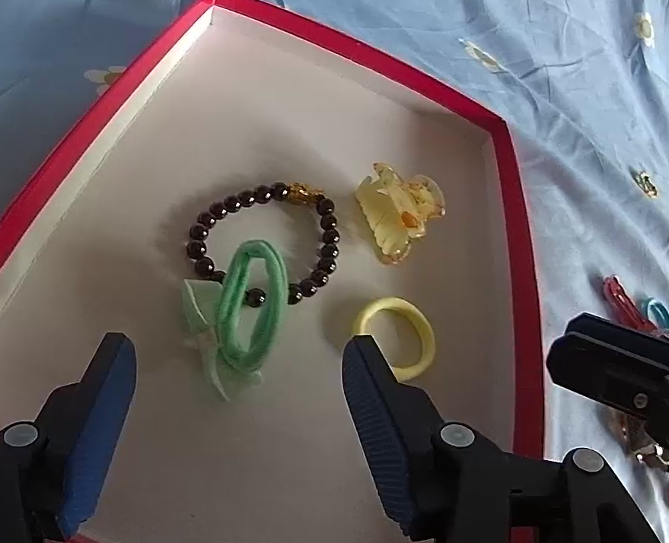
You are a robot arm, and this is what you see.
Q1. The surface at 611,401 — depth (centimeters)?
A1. Estimated at 13.3 centimeters.

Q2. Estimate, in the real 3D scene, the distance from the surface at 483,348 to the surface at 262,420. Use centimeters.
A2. Approximately 11.1 centimeters.

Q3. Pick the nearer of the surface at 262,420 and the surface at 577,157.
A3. The surface at 262,420, by the look of it.

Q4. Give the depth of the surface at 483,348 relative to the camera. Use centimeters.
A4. Roughly 21.2 centimeters from the viewpoint.

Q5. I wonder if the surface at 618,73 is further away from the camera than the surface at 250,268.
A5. Yes.

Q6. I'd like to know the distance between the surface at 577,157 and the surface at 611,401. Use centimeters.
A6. I'd say 27.6 centimeters.

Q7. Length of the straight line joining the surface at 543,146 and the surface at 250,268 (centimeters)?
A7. About 25.5 centimeters.

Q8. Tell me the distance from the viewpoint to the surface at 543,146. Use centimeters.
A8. Roughly 32.2 centimeters from the viewpoint.

